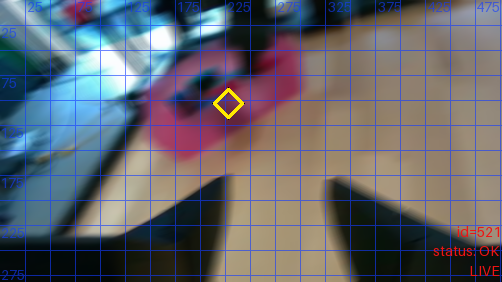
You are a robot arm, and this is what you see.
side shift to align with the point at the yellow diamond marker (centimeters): 5 to the left
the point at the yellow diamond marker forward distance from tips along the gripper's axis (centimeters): 26
